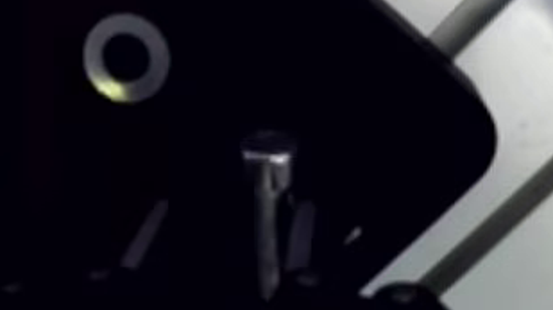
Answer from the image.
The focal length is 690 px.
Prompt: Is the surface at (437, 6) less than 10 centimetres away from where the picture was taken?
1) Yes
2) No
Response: 2)

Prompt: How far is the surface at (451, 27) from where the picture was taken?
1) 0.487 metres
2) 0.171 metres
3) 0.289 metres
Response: 2)

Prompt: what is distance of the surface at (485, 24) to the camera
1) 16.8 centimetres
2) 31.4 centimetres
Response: 1)

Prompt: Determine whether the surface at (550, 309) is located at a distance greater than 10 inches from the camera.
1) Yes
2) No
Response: 2)

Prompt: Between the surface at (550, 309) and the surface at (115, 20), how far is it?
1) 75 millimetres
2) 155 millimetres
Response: 2)

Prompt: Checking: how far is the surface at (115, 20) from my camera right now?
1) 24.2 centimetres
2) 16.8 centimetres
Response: 2)

